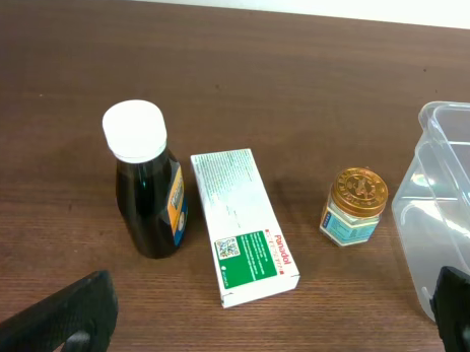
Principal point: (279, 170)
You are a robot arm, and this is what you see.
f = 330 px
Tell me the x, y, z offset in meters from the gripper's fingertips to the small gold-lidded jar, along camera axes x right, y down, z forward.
(0.054, -0.009, 0.131)
